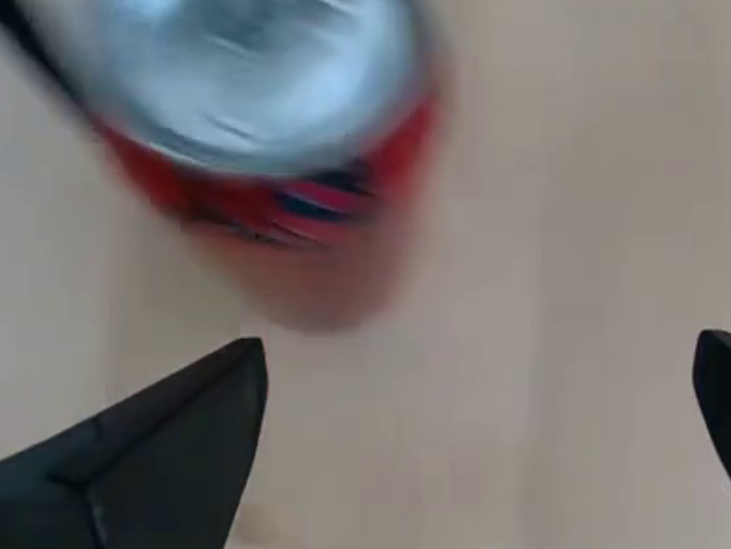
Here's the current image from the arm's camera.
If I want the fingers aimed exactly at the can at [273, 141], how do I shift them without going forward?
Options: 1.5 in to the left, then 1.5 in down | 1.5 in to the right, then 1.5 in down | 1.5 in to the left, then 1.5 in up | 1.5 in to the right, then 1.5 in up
1.5 in to the left, then 1.5 in up
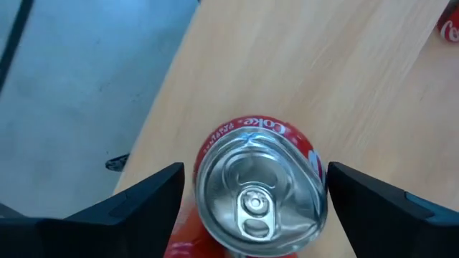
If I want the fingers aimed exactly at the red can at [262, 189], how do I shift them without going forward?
0.1 in to the right, then 0.1 in down
